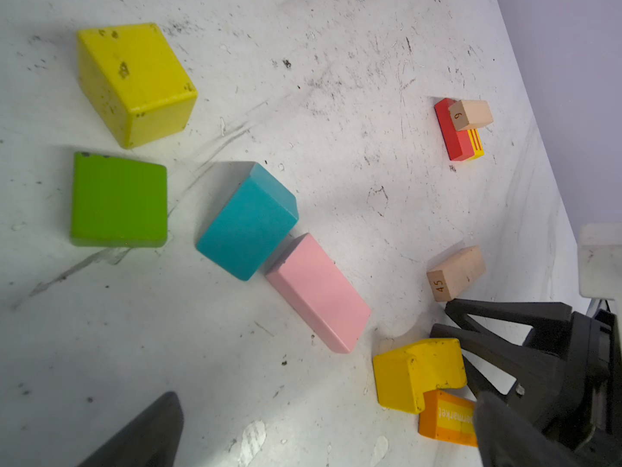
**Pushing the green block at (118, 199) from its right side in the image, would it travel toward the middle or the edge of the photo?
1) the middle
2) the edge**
2) the edge

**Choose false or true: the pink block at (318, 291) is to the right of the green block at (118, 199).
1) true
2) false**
1) true

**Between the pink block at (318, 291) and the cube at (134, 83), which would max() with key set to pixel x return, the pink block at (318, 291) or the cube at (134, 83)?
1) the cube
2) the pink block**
2) the pink block

